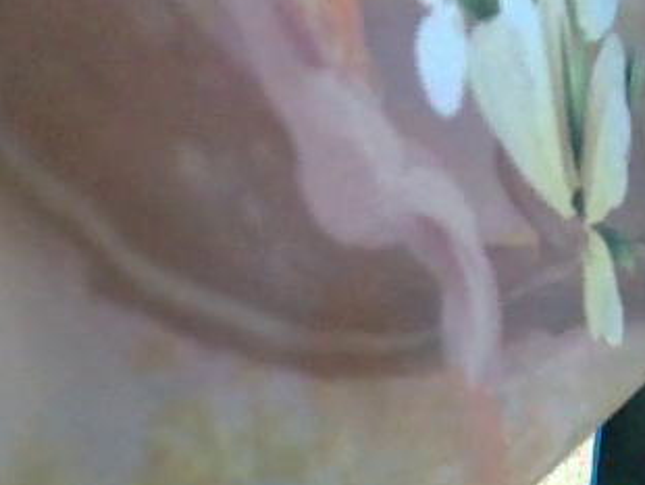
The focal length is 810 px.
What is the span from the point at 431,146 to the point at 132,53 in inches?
1.13

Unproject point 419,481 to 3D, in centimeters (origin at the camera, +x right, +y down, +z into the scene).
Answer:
(0.8, 1.9, 6.4)

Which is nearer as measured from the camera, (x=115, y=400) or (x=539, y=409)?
(x=115, y=400)

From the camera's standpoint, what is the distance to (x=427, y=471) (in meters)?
0.065

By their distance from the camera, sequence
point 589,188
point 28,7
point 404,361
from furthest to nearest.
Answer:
point 589,188, point 404,361, point 28,7

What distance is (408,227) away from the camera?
6.4cm

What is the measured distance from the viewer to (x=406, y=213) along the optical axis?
6.4cm

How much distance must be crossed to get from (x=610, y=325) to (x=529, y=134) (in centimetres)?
2.7

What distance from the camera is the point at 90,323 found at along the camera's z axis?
45 millimetres

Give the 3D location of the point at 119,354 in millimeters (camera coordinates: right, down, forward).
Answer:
(-12, 6, 46)

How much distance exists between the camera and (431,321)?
66 millimetres

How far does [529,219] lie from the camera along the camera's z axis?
0.259 feet

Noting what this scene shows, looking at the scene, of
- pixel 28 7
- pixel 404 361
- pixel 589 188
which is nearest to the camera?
pixel 28 7

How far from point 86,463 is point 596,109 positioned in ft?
0.227

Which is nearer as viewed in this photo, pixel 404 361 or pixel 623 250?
pixel 404 361

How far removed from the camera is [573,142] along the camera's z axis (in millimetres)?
87

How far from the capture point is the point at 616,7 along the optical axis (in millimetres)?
96

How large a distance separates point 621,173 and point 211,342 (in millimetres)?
63

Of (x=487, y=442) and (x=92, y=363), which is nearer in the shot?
(x=92, y=363)

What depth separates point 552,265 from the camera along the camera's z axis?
8.2 cm

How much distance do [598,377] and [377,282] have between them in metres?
0.041

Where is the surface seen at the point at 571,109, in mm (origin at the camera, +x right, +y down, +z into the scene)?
(26, -14, 87)
